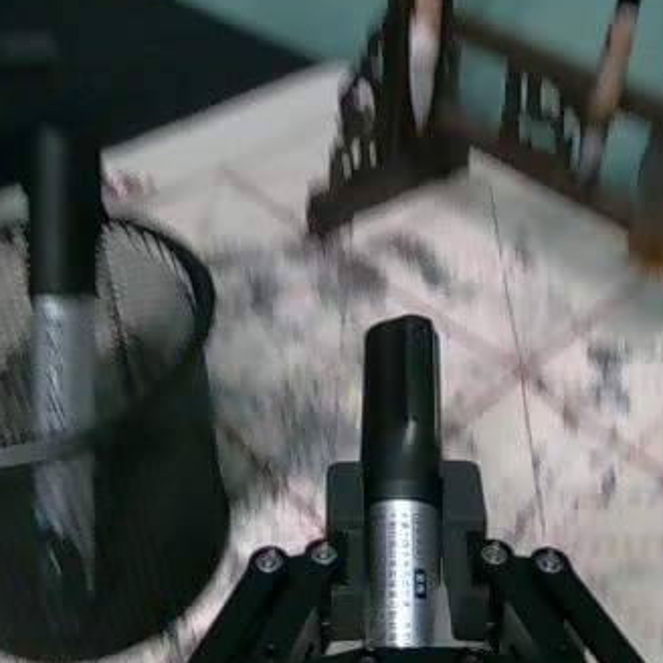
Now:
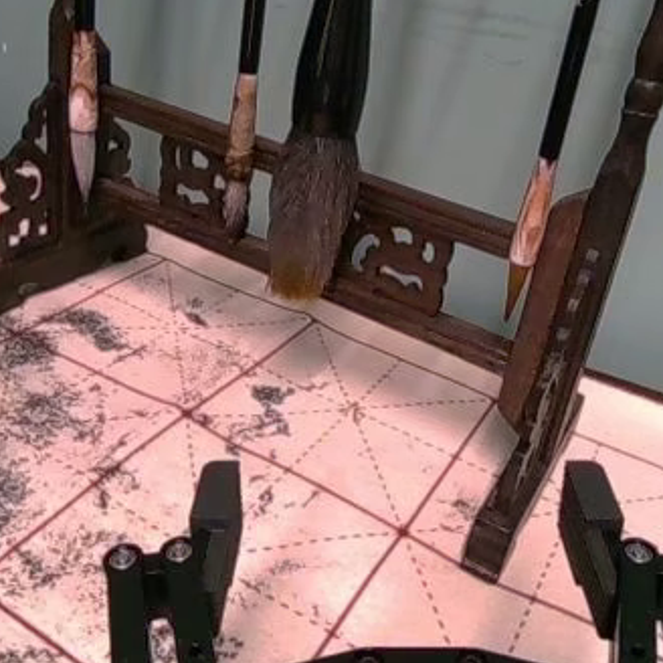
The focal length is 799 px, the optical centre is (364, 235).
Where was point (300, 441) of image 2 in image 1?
[642, 420]
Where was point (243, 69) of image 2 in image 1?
[622, 1]
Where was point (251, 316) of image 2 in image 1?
[582, 258]
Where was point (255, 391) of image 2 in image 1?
[592, 352]
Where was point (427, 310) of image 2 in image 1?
out of view
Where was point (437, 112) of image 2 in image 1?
out of view
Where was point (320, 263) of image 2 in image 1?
out of view
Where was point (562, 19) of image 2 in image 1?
out of view
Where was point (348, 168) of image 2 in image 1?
out of view
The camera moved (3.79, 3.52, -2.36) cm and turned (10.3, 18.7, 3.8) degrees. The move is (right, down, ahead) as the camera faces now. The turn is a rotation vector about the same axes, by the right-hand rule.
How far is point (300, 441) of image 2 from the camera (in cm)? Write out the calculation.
Match in image 1: (642, 420)
Lens distortion: small
Corrected for the turn = (642, 420) rotated by (-10.3, -18.7, -3.8) degrees = (394, 554)
Parallax in y = 554 - 441 = 113 px
Pixels from centre = 554 - 235 = 319 px
Depth = (focal length × move down - pixels from centre × move ahead) / parallax = (799 × 3.52 - 319 × (-2.36)) / 113 = (2812.48 - (-752.84)) / 113 = 3565.32 / 113 = 31.6 cm
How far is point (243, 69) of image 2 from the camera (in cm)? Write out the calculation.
Match in image 1: (622, 1)
Lens distortion: small
Corrected for the turn = (622, 1) rotated by (-10.3, -18.7, -3.8) degrees = (338, 152)
Parallax in x = 338 - 243 = 95 px
Pixels from centre = 338 - 364 = -26 px
Depth = (focal length × move right - pixels from centre × move ahead) / parallax = (799 × 3.79 - (-26) × (-2.36)) / 95 = (3028.21 - 61.36) / 95 = 2966.85 / 95 = 31.2 cm
